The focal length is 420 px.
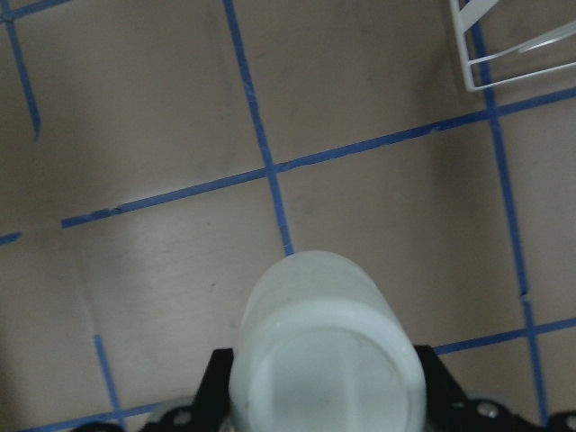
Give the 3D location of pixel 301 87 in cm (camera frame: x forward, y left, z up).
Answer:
(44.4, -1.2, 13.6)

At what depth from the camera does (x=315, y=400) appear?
13.6 centimetres

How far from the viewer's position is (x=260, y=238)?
1.535 feet

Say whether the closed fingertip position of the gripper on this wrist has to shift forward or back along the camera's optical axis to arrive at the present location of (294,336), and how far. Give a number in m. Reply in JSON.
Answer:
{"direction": "back", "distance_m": 0.030}

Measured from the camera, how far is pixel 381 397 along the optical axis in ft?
0.438

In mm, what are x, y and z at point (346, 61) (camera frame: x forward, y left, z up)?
(437, -59, 161)

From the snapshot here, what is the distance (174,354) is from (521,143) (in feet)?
1.475

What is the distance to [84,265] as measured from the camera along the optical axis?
1.604 feet

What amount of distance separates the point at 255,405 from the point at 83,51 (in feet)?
1.503

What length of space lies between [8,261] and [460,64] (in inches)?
21.82

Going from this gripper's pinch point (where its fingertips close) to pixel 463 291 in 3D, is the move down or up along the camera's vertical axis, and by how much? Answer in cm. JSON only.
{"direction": "down", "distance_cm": 2.5}

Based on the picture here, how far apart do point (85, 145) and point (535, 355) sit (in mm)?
554

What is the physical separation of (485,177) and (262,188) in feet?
0.778

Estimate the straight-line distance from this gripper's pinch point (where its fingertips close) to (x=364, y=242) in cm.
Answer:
30.8

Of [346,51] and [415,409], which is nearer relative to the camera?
[415,409]

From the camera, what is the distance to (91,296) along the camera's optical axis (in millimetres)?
493

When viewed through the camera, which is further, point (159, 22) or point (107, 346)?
point (107, 346)

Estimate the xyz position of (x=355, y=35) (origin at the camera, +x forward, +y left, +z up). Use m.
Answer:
(0.433, -0.067, 0.187)

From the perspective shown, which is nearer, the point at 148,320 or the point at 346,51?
the point at 346,51

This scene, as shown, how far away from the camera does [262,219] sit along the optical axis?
1.526 ft

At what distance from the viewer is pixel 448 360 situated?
1.537ft

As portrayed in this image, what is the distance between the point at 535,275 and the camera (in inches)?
17.69

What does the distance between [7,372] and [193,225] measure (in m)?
0.304

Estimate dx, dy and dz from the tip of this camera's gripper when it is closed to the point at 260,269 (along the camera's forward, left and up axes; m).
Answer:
(0.313, 0.045, -0.003)

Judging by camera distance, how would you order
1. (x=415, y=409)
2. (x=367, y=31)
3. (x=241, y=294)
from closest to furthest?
(x=415, y=409), (x=367, y=31), (x=241, y=294)

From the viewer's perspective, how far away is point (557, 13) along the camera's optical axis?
41.3 cm

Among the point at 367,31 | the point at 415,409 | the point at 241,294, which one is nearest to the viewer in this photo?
the point at 415,409
